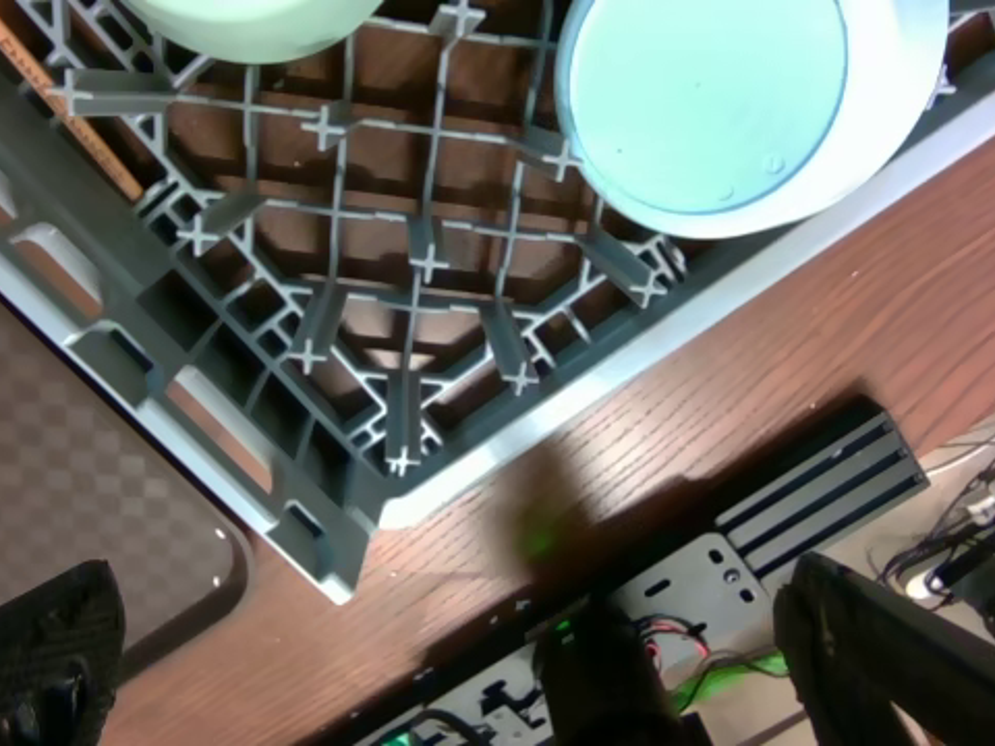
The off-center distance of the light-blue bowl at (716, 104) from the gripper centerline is 8.3 cm right.
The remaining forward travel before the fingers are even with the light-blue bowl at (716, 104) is 14.6 cm.
